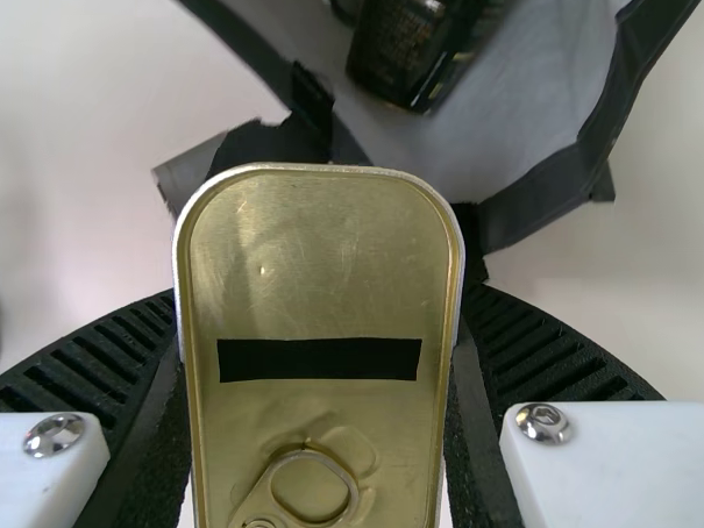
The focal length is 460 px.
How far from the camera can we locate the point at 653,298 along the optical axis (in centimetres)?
25.0

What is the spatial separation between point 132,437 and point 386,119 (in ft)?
0.746

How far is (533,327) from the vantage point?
9.3 centimetres

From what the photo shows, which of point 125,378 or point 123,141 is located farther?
point 123,141

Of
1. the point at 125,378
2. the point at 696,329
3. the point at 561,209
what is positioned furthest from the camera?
the point at 696,329

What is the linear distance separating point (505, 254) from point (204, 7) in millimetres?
197

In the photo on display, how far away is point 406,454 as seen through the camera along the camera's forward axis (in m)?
0.098

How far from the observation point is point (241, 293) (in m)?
0.091

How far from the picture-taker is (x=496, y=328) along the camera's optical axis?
0.312 ft

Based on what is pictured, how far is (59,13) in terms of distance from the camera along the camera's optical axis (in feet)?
1.150

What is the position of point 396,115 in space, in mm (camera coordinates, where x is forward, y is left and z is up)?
(264, -26, 86)

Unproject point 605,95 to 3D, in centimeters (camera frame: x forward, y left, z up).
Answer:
(17.0, -9.7, 6.4)

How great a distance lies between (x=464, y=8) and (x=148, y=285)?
0.238 metres

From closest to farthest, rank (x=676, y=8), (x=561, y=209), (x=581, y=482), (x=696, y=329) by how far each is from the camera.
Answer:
(x=581, y=482) → (x=676, y=8) → (x=561, y=209) → (x=696, y=329)

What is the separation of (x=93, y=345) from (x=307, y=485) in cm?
5.2

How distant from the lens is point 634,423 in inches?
2.41

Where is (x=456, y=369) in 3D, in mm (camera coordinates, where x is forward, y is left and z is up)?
(85, -20, -20)

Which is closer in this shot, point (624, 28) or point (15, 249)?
point (624, 28)

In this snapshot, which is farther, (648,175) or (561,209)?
(648,175)

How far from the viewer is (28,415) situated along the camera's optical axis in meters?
0.066

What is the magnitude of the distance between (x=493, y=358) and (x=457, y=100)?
0.686 ft

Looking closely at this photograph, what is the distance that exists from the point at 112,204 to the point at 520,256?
26.2 centimetres

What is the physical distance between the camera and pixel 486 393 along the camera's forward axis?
0.256 ft
